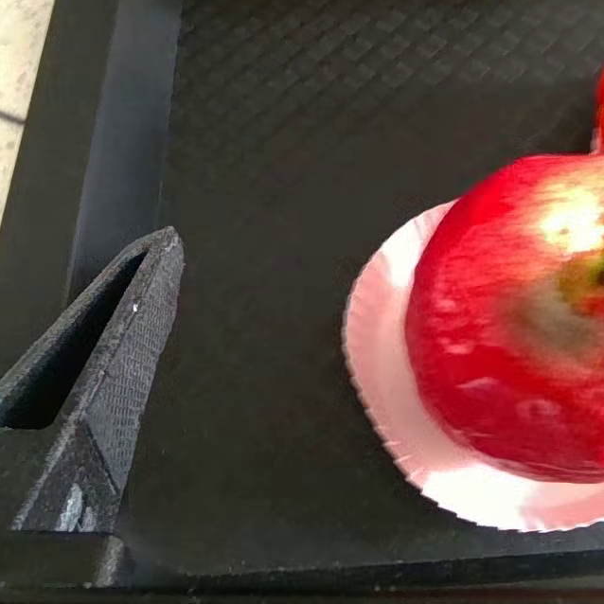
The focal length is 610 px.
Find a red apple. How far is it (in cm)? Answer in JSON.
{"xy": [554, 389], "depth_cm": 10.7}
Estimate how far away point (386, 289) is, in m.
0.175
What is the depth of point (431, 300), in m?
0.118
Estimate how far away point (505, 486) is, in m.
0.156
